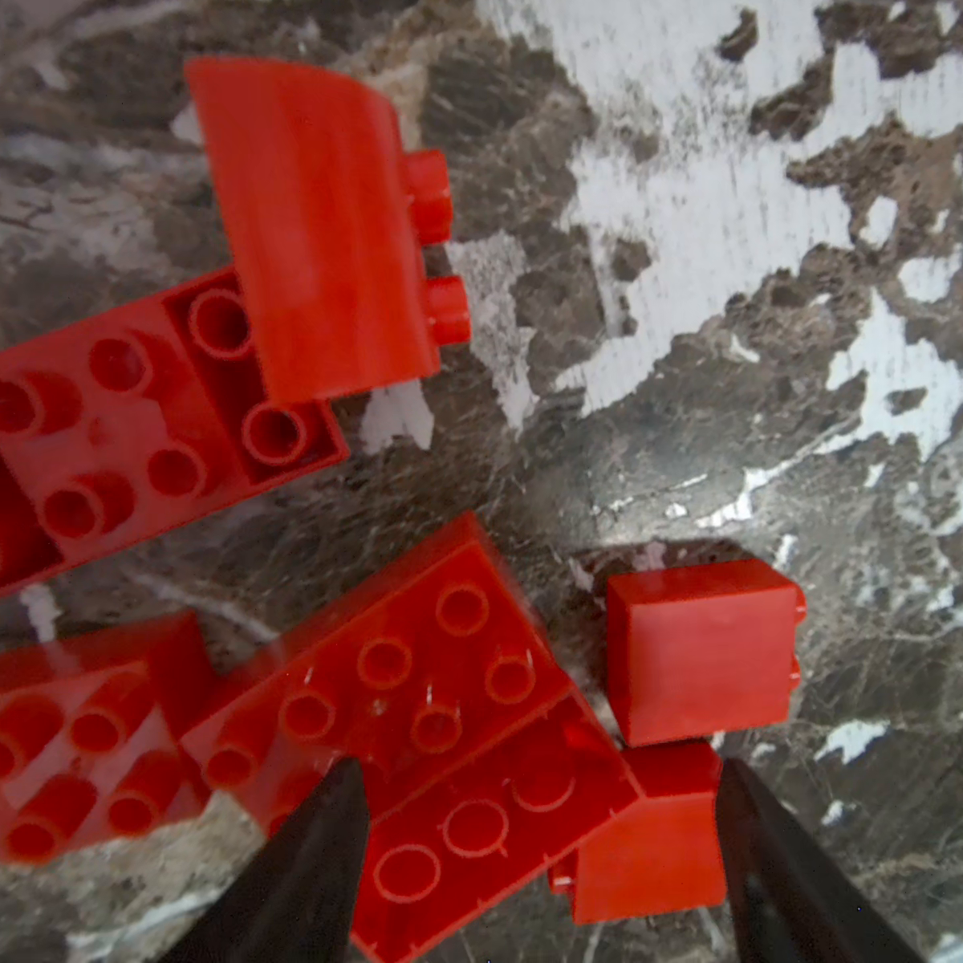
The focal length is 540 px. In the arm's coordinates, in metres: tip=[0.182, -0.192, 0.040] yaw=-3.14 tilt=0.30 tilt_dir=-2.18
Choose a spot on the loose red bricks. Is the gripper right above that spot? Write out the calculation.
Loose red bricks: at (386, 692)
Where the gripper would land: (526, 729)
Error right in the picture ≈ -0.026 m
Error up in the picture ≈ 0.013 m
Picture right, in the arm's axes = (cos(yaw), sin(yaw)) = (cos(-3.14), sin(-3.14)) = (-1.000, -0.002)
Picture up, in the arm's axes = (-sin(yaw), cos(yaw)) = (0.002, -1.000)
Move = error right × picture right + error up × picture up = -0.026 × (-1.000, -0.002) + 0.013 × (0.002, -1.000) = (0.026, -0.013) m
Target = tip + move = (0.182, -0.192) + (0.026, -0.013) = (0.208, -0.205) m
Distance to move = √(0.026² + (-0.013)²) = 0.029 m
Lined up (within 0.02 m)? 0.029 ≥ 0.02, so no
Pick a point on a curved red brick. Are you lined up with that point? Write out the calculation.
Curved red brick: at (312, 225)
Where the gripper would land: (526, 729)
Error right in the picture ≈ -0.027 m
Error up in the picture ≈ 0.083 m
Picture right, in the arm's axes = (cos(yaw), sin(yaw)) = (cos(-3.14), sin(-3.14)) = (-1.000, -0.002)
Picture up, in the arm's axes = (-sin(yaw), cos(yaw)) = (0.002, -1.000)
Move = error right × picture right + error up × picture up = -0.027 × (-1.000, -0.002) + 0.083 × (0.002, -1.000) = (0.027, -0.083) m
Target = tip + move = (0.182, -0.192) + (0.027, -0.083) = (0.209, -0.275) m
Distance to move = √(0.027² + (-0.083)²) = 0.087 m
Lined up (within 0.02 m)? 0.087 ≥ 0.02, so no
